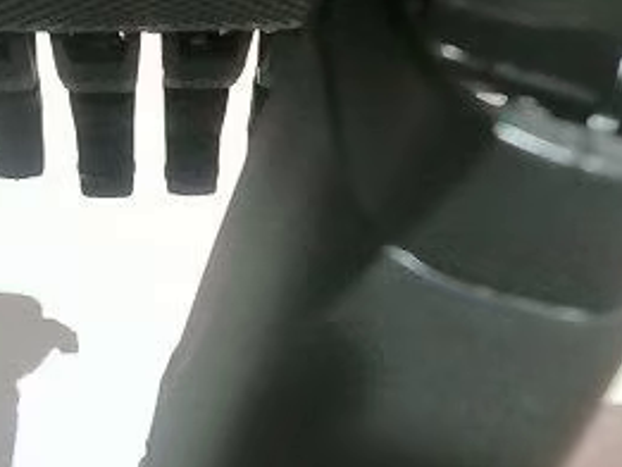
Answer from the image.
Question: Work out how far the surface at (x=141, y=315) is from the surface at (x=127, y=268). (in inches) Digits only.
Answer: 1.6

Question: What's the z-distance of the surface at (x=63, y=334) from the camera (inches)? Digits only.
Answer: 22.3

Question: The surface at (x=89, y=310) is how far from the camera (inches)? Digits only.
Answer: 23.0

Question: distance camera the surface at (x=106, y=413)
(in inches) Digits only.
Answer: 22.4

